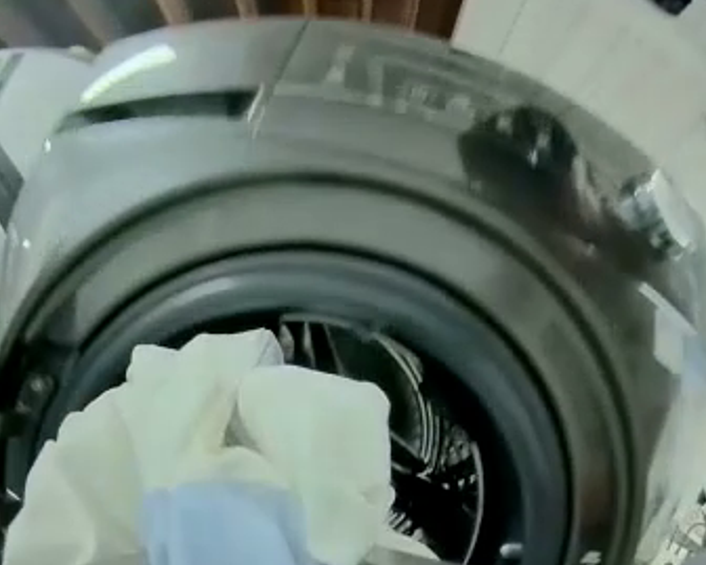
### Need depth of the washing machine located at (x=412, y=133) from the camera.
That's 0.193m.

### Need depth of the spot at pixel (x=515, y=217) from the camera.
That's 0.187m.

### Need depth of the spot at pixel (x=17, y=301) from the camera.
That's 0.144m.

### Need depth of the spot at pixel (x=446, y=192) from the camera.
That's 0.186m.

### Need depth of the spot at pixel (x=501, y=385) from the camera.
That's 0.176m.

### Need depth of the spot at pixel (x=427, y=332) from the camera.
That's 0.179m.

